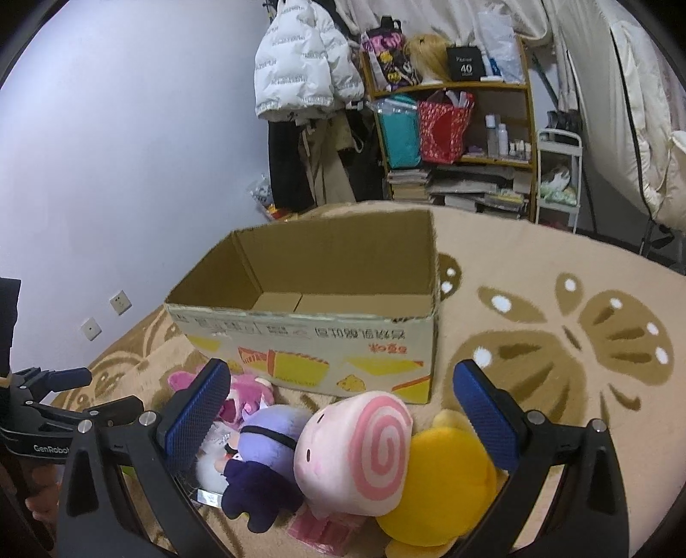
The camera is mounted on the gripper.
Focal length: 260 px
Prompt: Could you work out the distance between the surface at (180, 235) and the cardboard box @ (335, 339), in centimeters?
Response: ~118.7 centimeters

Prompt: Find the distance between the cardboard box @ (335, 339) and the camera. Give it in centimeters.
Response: ~16.6 centimeters

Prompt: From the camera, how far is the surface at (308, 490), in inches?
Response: ~4.7 inches

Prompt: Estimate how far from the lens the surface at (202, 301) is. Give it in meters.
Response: ~0.267 meters

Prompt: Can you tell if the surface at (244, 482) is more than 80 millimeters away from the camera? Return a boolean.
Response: true

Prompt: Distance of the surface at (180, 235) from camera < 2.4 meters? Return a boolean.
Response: true

